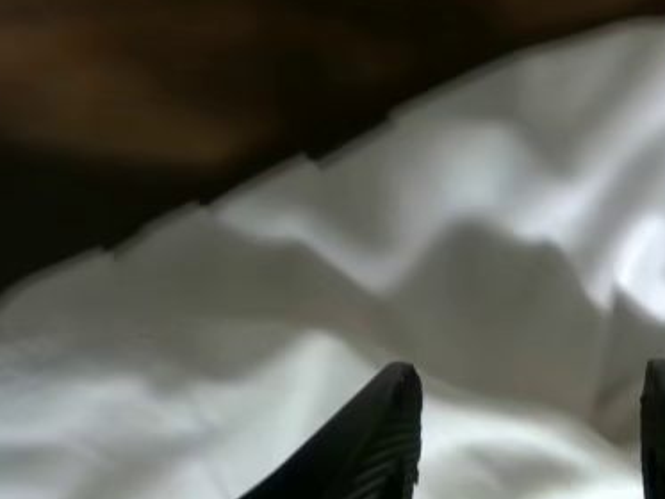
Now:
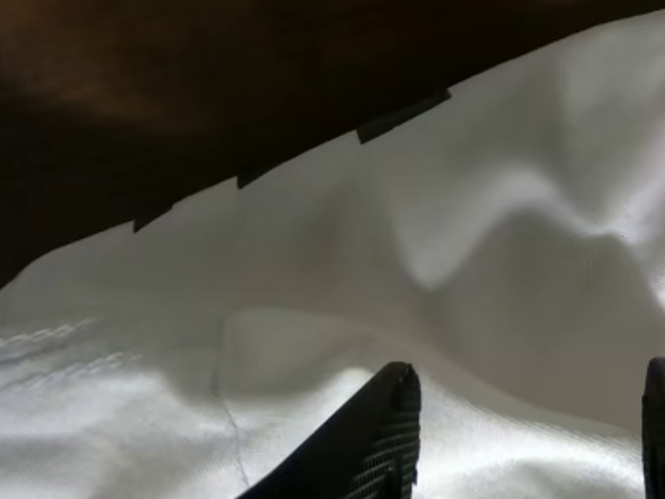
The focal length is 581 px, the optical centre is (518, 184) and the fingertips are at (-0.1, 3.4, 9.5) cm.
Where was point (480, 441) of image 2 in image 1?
[429, 430]
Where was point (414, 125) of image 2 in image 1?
[363, 151]
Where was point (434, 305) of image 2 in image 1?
[385, 311]
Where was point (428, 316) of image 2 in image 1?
[382, 316]
